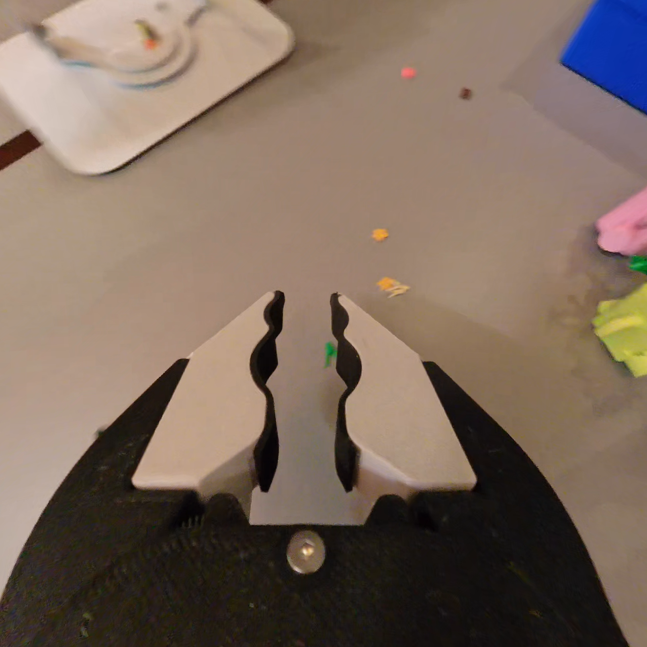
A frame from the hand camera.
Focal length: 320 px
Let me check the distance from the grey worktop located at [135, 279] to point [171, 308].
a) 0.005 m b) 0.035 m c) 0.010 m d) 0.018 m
b) 0.035 m

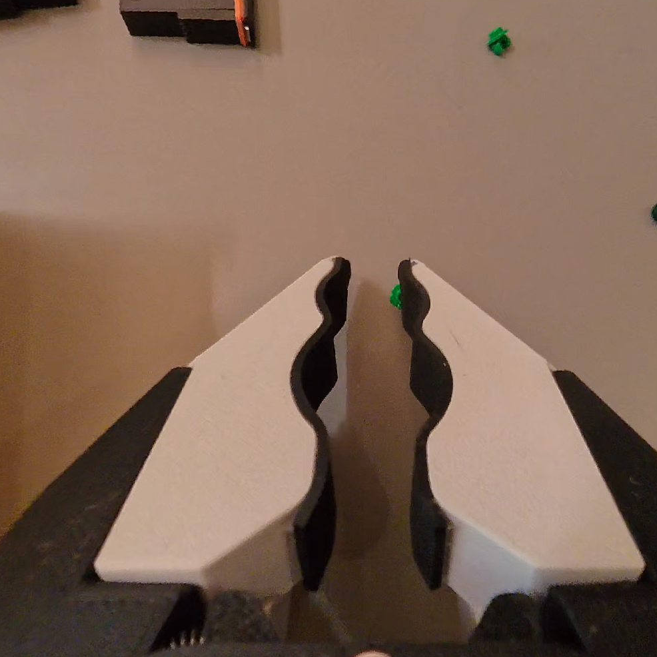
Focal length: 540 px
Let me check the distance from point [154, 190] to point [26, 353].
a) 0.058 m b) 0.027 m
a) 0.058 m

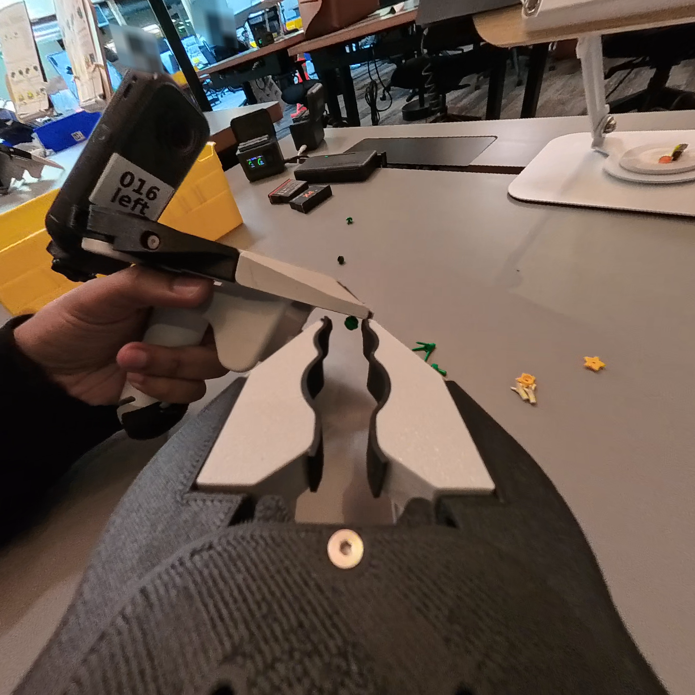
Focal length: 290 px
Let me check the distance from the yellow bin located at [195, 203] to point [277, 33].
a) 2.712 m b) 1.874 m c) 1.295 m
a) 2.712 m

